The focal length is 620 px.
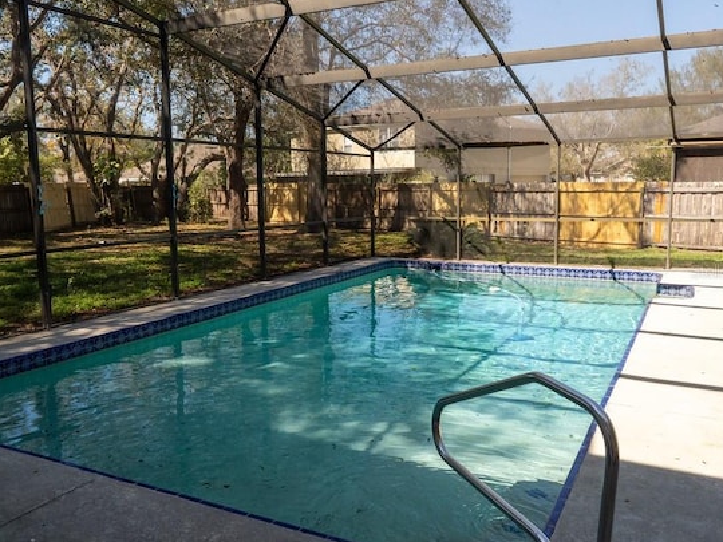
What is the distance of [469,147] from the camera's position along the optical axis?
11625 millimetres

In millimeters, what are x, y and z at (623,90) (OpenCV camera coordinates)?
(3570, -2469, 8644)

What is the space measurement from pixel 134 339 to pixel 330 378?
2136 mm

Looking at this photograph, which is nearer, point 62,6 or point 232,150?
point 62,6

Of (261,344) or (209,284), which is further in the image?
(209,284)

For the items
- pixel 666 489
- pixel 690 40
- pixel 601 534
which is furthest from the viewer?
pixel 690 40

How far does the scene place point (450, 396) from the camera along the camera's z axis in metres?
2.42

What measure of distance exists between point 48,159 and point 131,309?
60.0 feet

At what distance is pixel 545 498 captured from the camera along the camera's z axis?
327cm

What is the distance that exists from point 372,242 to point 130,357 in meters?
6.72

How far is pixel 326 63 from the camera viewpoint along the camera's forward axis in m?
8.32

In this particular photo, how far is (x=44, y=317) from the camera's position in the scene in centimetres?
598

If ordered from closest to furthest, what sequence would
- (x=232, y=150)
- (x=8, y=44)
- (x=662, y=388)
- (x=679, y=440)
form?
(x=679, y=440), (x=662, y=388), (x=8, y=44), (x=232, y=150)

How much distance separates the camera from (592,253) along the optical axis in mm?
12372

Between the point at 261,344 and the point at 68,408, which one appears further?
the point at 261,344

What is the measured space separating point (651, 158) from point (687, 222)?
36.0 feet

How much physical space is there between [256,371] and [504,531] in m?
3.16

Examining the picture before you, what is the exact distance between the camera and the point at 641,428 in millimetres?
3618

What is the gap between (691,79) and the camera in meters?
7.72

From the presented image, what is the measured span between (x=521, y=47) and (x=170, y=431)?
5573 mm

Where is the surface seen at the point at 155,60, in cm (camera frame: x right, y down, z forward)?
(-366, -374, 1099)

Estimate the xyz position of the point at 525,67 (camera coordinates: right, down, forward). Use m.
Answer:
(2.05, -2.55, 7.88)

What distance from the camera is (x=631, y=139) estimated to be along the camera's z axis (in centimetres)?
938
